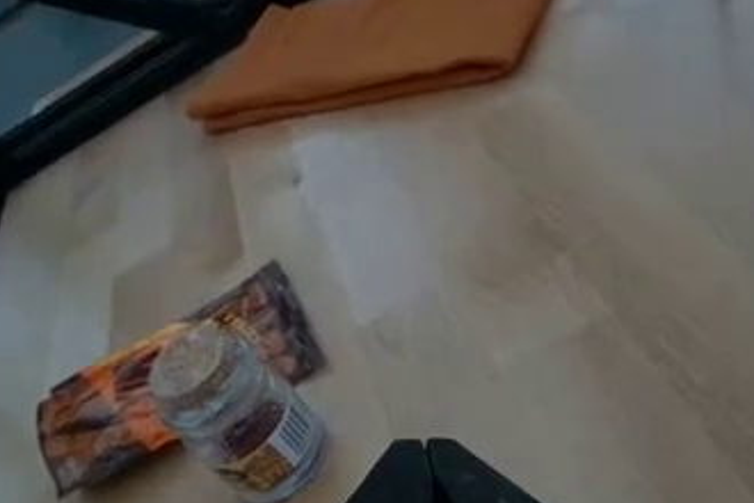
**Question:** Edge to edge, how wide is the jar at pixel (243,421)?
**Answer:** Approx. 3.8 cm

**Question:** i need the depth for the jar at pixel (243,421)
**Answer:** Approx. 24.1 cm

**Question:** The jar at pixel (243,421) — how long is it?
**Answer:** Approx. 6.7 cm

